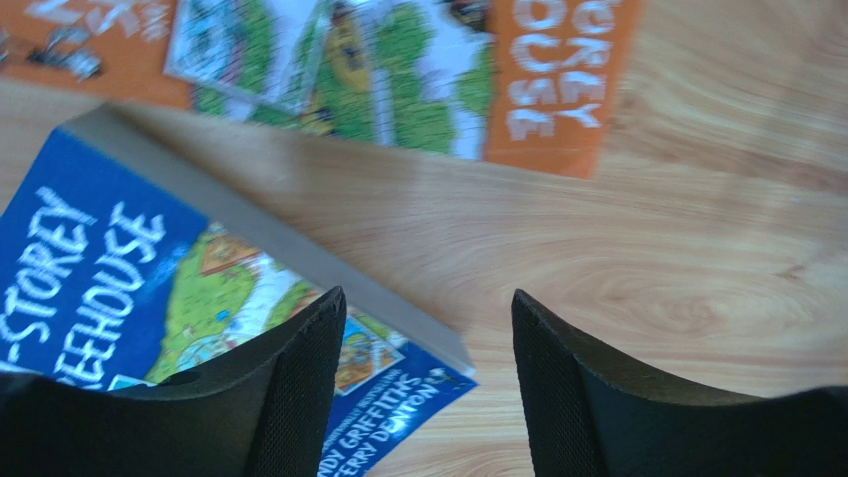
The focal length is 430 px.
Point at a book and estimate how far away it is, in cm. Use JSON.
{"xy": [475, 80], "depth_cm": 15.1}
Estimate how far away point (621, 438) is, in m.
0.064
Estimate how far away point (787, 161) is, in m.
0.246
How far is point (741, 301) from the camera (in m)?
0.294
